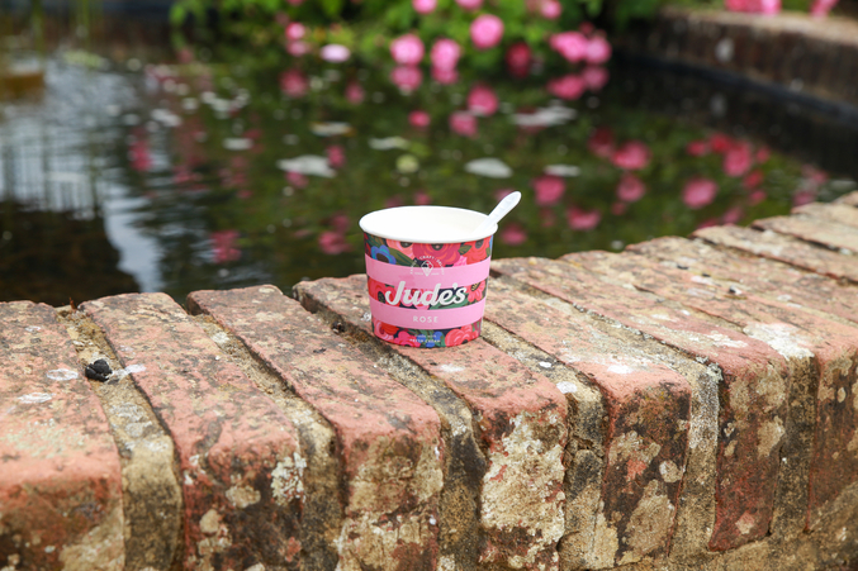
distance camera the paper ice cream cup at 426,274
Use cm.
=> Approximately 67.6 centimeters.
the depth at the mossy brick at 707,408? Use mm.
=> Approximately 667 millimeters.
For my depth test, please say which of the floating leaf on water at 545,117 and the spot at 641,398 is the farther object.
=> The floating leaf on water at 545,117.
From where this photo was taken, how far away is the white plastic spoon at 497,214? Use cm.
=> Approximately 69.5 centimeters.
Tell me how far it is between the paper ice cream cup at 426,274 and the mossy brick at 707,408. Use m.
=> Approximately 0.167 meters.
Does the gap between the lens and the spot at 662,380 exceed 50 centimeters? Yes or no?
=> Yes.
